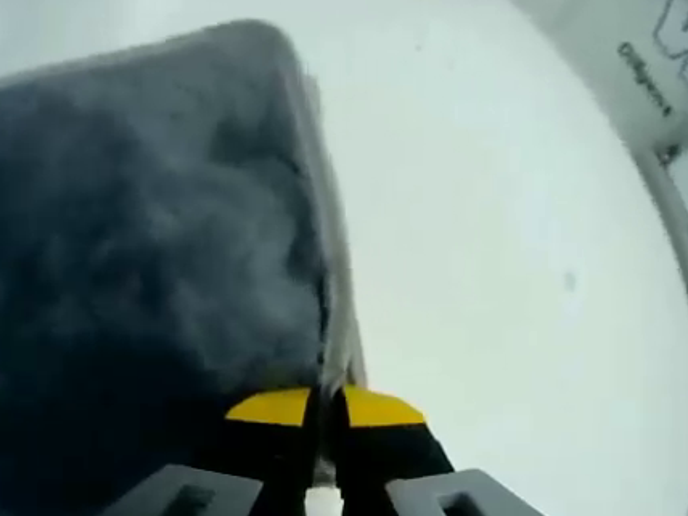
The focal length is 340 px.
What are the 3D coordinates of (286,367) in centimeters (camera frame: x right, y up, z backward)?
(-1.9, -3.7, -11.0)

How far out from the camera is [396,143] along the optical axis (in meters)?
0.195

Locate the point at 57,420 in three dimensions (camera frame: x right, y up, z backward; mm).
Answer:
(-93, -57, -74)

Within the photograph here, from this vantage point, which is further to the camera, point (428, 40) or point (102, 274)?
point (428, 40)

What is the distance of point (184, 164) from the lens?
4.55 inches

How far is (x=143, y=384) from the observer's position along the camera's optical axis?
92 mm

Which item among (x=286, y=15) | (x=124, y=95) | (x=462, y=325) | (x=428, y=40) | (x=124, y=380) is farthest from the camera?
(x=428, y=40)

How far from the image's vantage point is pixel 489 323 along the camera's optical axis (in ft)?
0.581

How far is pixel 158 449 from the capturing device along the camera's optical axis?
88mm

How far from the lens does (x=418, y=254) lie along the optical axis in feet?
0.564

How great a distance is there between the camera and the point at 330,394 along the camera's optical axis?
4.33 inches

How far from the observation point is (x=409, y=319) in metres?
0.156

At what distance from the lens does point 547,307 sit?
20.6cm

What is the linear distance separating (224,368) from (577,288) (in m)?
0.267

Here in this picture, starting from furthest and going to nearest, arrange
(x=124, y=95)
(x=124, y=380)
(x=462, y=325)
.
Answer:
(x=462, y=325) → (x=124, y=95) → (x=124, y=380)

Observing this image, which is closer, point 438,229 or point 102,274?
point 102,274

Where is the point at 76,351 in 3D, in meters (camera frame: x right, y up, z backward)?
(-0.086, -0.033, -0.083)

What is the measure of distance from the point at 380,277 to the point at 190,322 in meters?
0.087

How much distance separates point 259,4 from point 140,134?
0.551 ft

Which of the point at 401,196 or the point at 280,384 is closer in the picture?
the point at 280,384

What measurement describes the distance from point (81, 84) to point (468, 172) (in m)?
0.231

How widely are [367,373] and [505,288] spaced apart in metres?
0.108

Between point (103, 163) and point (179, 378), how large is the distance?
8.4 centimetres
